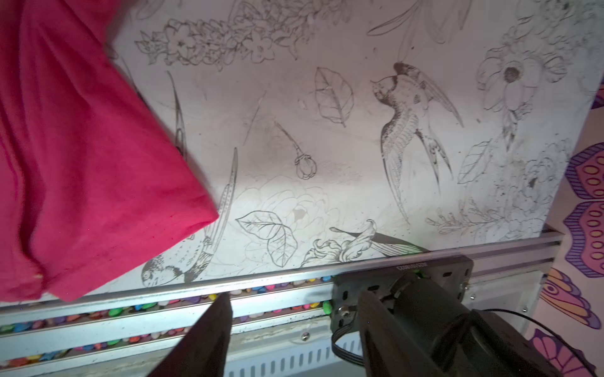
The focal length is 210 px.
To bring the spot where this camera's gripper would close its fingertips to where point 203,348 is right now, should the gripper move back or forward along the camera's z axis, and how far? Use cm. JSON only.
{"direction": "back", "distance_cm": 2.6}

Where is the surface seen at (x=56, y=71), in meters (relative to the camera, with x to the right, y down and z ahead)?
(-0.139, -0.061, 0.122)

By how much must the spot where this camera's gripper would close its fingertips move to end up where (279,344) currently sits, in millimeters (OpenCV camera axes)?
(-19, 110, 134)

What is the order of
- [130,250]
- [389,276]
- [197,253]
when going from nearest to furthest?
[130,250] < [197,253] < [389,276]

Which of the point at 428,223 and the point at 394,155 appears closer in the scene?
the point at 394,155

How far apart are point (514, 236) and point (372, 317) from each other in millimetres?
371

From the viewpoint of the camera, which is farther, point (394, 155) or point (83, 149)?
point (394, 155)

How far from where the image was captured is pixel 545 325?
0.372 metres

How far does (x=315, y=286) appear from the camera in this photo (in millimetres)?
227

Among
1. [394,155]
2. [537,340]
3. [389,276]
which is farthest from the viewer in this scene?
[537,340]

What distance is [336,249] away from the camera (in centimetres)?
22.3

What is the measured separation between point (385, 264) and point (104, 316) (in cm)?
27.5

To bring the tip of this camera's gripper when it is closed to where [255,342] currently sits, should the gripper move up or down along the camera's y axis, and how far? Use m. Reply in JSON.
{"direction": "down", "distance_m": 0.102}

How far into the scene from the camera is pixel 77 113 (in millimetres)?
131

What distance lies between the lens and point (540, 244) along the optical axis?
0.336 m

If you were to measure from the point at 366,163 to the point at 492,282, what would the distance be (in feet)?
0.980

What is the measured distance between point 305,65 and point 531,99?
27.8cm

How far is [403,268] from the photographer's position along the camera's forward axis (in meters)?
0.250

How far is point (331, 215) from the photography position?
0.686ft

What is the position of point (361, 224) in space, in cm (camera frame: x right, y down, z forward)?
(6.8, 3.9, 22.3)

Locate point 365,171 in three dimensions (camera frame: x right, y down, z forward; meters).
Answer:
(0.066, -0.013, 0.207)

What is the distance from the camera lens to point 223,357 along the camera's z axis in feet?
0.284

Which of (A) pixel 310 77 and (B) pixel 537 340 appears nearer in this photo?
(A) pixel 310 77

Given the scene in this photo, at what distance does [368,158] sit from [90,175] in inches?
8.55

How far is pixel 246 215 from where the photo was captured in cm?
18.4

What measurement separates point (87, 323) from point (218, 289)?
3.94 inches

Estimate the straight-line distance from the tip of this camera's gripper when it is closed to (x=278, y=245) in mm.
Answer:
108
